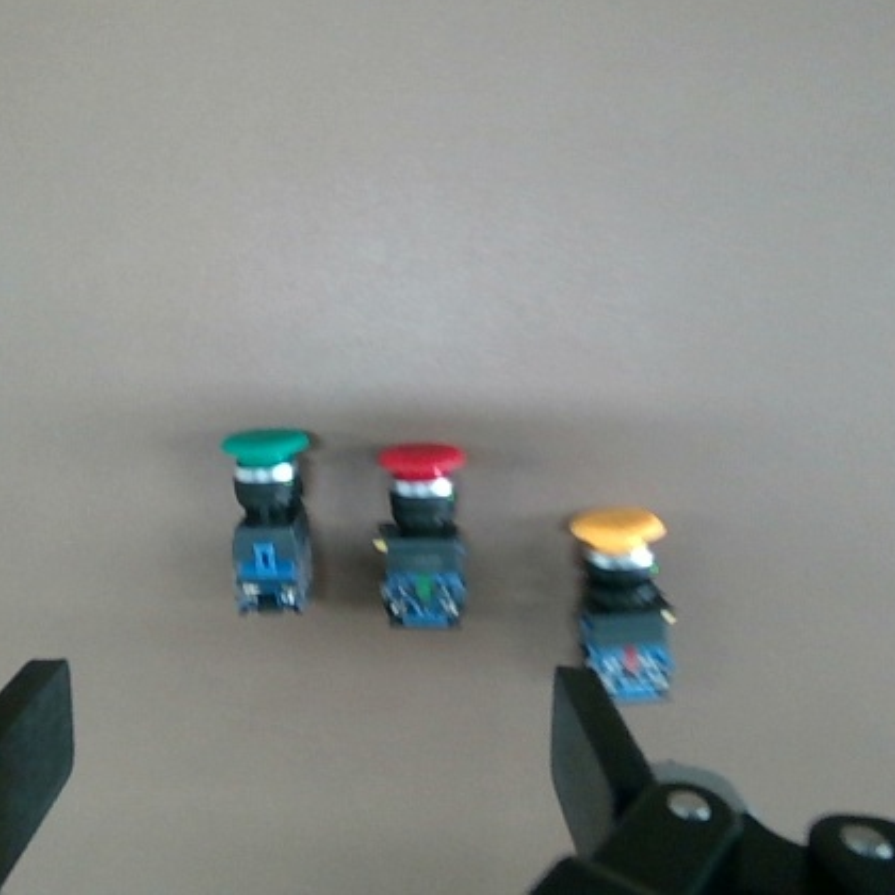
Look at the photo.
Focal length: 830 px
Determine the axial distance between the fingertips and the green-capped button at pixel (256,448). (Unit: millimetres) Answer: 194 millimetres from the fingertips.
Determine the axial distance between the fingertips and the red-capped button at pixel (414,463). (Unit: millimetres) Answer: 198 millimetres from the fingertips.
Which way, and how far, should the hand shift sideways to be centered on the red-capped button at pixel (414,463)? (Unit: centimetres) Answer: 3.0 centimetres to the right, more or less.
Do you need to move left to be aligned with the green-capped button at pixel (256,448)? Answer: yes
